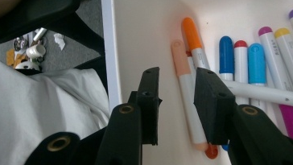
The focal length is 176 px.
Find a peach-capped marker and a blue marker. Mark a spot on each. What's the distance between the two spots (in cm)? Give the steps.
Peach-capped marker: at (182, 66), depth ~ 21.9 cm
Blue marker: at (225, 54), depth ~ 20.9 cm
Difference across the image ~ 5.3 cm
Depth difference = 21.9 - 20.9 = 1.0 cm
Distance = sqrt(difference across the image**2 + depth difference**2) = sqrt(5.3**2 + 1.0**2) = 5.4 cm
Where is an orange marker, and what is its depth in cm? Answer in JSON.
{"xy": [192, 35], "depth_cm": 22.6}
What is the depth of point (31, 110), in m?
0.321
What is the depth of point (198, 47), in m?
0.223
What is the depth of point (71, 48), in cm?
122.6
